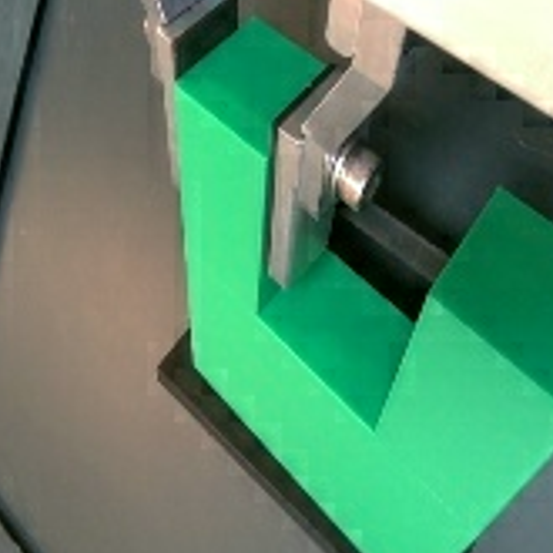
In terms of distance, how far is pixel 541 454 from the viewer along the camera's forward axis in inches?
3.93

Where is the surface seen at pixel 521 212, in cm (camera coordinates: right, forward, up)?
(5.1, 11.5, 1.0)

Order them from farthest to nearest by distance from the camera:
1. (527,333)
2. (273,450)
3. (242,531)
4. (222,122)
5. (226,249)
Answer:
1. (242,531)
2. (273,450)
3. (226,249)
4. (222,122)
5. (527,333)

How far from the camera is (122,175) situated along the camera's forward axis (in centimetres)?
25.4

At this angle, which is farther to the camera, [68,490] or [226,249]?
[68,490]

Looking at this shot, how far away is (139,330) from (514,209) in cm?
18.5

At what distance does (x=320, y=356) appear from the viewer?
14.7 centimetres

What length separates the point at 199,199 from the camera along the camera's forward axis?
0.467ft

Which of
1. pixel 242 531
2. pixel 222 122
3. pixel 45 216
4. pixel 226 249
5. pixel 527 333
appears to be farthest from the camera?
pixel 45 216

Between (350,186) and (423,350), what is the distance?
1.16 inches

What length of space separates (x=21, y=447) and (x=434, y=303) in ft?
0.903

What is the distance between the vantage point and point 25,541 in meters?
0.299

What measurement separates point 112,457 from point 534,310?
0.730 ft

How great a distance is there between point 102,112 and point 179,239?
0.066 meters

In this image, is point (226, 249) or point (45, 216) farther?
point (45, 216)

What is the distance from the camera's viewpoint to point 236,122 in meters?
0.122

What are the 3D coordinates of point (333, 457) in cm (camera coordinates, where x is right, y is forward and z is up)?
(1.7, 15.7, -4.1)

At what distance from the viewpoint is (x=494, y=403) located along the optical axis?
10.3 centimetres

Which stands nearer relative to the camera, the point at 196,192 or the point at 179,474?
the point at 196,192

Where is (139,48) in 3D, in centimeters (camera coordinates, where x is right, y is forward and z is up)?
(-6.6, 24.7, 8.1)

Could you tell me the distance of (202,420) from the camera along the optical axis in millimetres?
198

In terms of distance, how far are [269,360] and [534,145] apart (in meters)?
0.104

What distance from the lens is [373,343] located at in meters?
0.150
